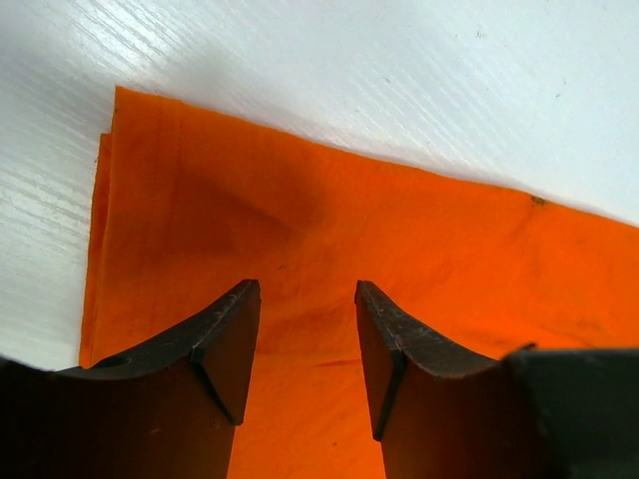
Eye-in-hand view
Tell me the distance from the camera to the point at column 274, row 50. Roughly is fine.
0.15 meters
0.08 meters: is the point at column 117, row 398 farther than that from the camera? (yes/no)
no
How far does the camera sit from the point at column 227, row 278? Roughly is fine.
0.17 meters
